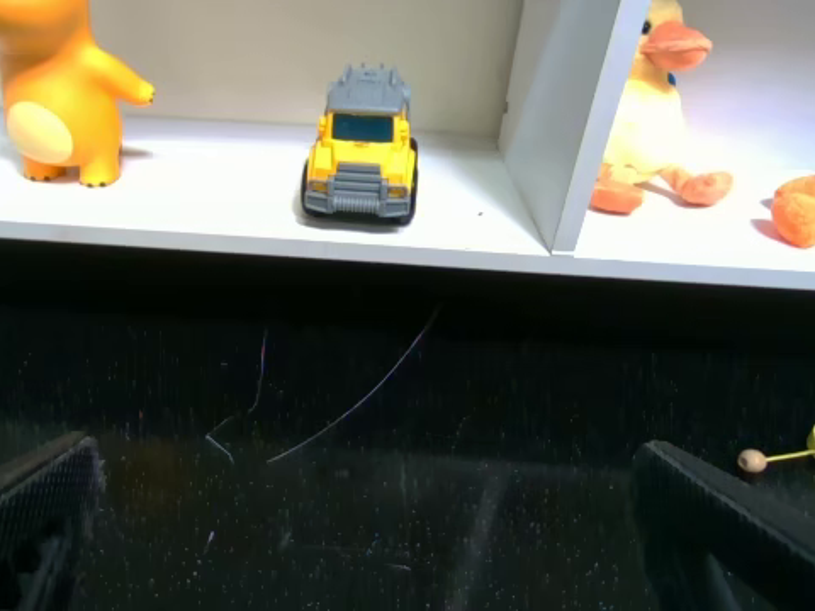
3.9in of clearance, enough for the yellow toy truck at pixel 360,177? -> yes
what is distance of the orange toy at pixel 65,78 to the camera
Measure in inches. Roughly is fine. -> 12
